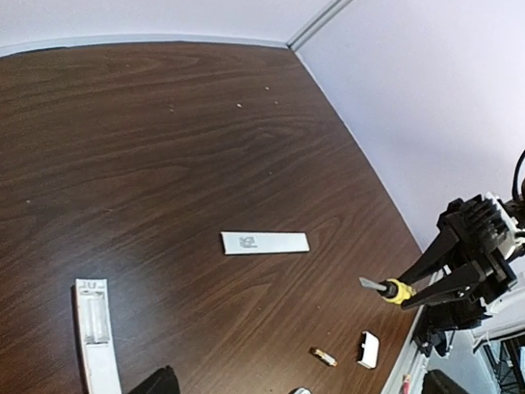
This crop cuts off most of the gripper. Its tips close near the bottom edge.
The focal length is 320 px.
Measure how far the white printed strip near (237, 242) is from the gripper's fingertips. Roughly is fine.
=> Roughly 0.33 m
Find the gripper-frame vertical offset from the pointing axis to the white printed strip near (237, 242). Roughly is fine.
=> Down: 0.11 m
